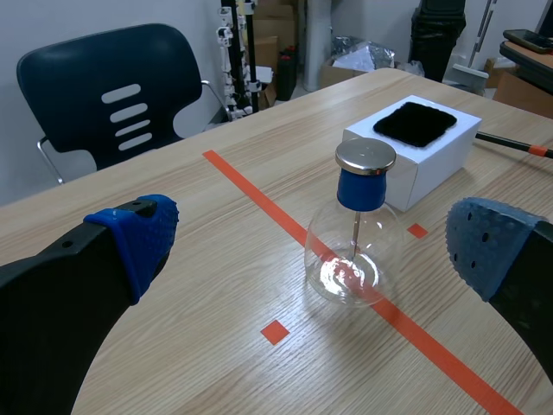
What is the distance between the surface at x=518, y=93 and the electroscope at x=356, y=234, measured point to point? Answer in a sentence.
The real-world distance between the surface at x=518, y=93 and the electroscope at x=356, y=234 is approximately 869mm.
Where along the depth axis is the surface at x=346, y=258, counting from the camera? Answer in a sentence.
The surface at x=346, y=258 lies at roughly 297mm from the camera.
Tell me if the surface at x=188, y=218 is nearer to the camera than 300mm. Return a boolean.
False
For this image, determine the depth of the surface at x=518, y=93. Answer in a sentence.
From the lens, the surface at x=518, y=93 is about 868mm away.
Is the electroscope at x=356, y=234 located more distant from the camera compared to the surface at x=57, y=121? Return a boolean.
False
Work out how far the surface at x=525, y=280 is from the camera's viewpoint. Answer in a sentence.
From where the picture was taken, the surface at x=525, y=280 is about 81mm away.
